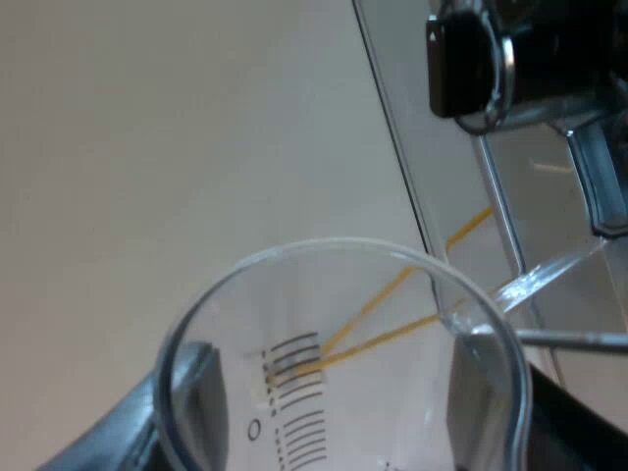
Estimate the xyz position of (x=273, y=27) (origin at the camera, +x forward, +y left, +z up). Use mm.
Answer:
(817, 66, 304)

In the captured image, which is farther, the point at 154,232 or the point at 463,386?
the point at 154,232

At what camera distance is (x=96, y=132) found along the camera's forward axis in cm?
73.1

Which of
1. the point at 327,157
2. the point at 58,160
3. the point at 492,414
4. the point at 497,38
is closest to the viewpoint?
the point at 492,414

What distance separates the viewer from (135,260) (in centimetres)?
76.2

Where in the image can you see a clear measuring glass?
[343, 325]

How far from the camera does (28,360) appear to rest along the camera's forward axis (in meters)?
0.731

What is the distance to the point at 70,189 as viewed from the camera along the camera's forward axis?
28.69 inches

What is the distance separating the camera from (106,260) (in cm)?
75.1

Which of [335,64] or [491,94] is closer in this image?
[491,94]

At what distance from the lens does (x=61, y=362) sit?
74.0 cm

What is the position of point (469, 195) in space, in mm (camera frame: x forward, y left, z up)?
(906, -224, 83)

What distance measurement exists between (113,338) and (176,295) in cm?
9.2

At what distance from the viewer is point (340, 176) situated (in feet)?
2.767

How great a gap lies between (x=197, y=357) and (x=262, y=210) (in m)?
0.711

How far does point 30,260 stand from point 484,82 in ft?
2.320

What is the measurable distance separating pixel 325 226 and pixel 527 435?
0.755 metres

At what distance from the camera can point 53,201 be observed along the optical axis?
72.4 cm
